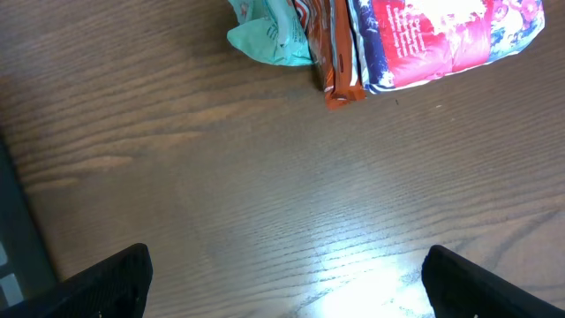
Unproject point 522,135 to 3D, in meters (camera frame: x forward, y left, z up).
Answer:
(0.258, -0.217, 0.022)

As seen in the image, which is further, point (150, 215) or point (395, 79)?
point (150, 215)

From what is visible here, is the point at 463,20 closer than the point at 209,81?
Yes

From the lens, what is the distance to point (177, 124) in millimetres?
273

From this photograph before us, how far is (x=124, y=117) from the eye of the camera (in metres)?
0.28

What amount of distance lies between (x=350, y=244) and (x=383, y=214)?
42 mm

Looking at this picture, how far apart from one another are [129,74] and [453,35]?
0.920ft

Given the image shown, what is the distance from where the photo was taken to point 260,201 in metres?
0.27

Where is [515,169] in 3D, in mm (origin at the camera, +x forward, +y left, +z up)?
(261, -212, -9)

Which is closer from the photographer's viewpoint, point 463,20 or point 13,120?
point 463,20

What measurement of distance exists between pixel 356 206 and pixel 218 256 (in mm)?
142

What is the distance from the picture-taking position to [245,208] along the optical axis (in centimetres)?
27.5

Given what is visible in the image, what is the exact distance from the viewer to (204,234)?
279 mm

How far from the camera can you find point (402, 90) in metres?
0.26

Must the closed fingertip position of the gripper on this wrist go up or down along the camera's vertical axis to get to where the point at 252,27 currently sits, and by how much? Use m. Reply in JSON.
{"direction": "up", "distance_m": 0.135}

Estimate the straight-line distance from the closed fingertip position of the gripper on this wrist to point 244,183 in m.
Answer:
0.18

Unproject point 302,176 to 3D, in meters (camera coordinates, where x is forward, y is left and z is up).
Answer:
(0.271, -0.017, -0.016)

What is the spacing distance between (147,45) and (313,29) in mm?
157

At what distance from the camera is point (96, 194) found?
282mm

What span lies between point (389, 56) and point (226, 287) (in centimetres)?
25.4

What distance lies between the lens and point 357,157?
0.27 meters

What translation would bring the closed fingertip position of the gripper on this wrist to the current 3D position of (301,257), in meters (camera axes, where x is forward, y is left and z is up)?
(0.180, -0.018, -0.061)

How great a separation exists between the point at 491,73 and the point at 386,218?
0.16 m

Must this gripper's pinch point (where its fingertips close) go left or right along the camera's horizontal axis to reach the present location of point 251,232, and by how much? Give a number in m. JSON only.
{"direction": "left", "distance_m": 0.031}

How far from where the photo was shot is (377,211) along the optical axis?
0.884 ft
